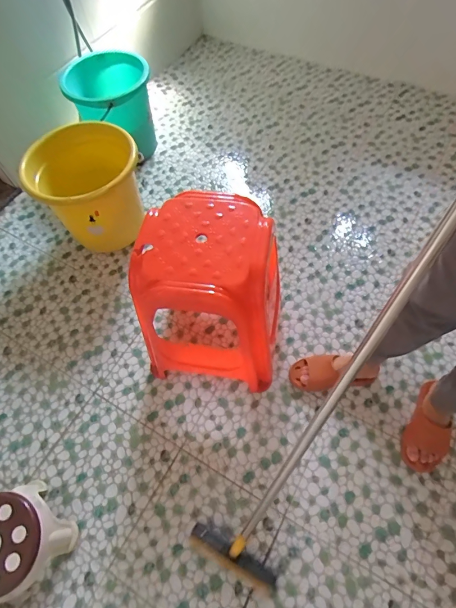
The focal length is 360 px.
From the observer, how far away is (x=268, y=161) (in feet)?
4.853

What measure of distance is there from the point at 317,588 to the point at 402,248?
1001mm

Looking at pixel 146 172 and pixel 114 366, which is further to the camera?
pixel 146 172

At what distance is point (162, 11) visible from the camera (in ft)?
5.586

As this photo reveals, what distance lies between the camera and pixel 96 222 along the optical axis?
112.4 cm

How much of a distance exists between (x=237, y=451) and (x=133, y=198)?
2.614 ft

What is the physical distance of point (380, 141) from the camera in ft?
4.923

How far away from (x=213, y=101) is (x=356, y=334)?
1.329m

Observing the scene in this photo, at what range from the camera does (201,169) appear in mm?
1472

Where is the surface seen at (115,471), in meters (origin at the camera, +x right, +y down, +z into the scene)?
(-0.292, 0.435, 0.926)

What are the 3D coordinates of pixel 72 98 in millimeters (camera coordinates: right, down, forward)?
(-565, -749, 1298)

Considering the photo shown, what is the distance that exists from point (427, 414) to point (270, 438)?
1.330 feet

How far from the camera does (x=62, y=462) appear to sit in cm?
94.7

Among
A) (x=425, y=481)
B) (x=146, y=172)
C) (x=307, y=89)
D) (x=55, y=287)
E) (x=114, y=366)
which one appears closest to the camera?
(x=425, y=481)

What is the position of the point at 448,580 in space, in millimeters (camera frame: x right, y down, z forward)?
(483, 606, 781)

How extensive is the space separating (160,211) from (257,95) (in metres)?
1.265

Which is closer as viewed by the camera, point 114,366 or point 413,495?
point 413,495

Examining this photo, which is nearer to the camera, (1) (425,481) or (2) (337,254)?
(1) (425,481)

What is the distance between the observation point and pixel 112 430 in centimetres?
97.9

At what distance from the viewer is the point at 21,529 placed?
0.753 metres

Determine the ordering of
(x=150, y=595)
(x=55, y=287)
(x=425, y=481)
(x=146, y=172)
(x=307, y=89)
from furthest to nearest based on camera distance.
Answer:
(x=307, y=89)
(x=146, y=172)
(x=55, y=287)
(x=425, y=481)
(x=150, y=595)

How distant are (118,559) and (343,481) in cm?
56.8

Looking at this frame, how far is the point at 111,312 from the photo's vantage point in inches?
45.56
